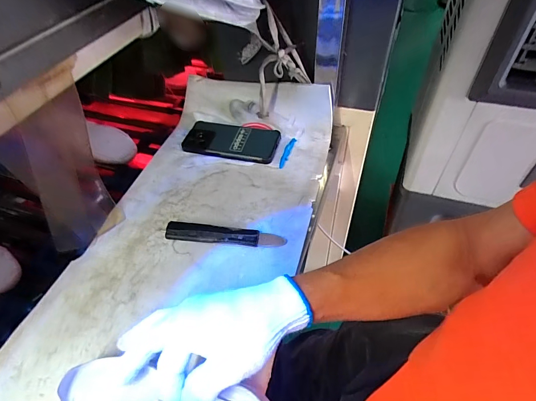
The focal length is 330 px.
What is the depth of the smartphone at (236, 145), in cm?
58.4
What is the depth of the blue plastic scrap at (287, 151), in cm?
56.6
